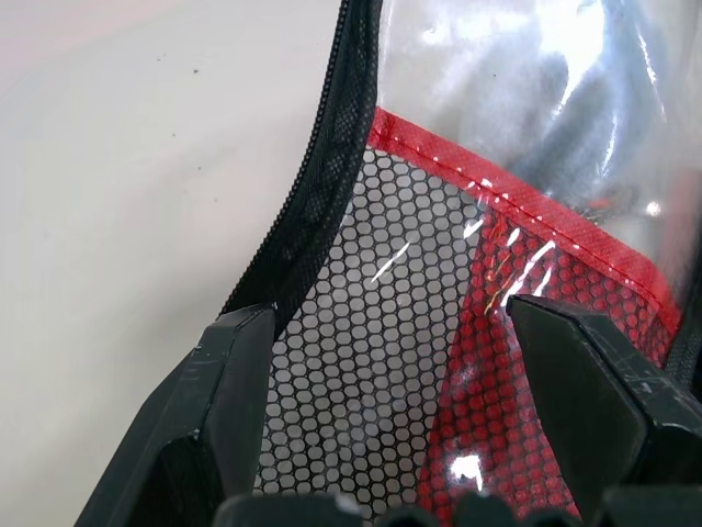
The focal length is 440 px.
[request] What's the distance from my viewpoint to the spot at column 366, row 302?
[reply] 4.6 in, roughly.
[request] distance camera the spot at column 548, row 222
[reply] About 4.8 in from the camera.
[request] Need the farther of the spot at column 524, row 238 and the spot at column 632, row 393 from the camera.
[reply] Farther: the spot at column 524, row 238
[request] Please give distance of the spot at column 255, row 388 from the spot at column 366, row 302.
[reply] 1.7 in
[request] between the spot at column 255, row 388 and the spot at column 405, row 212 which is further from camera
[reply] The spot at column 405, row 212, by depth.
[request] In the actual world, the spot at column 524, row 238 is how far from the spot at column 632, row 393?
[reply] approx 2.5 in
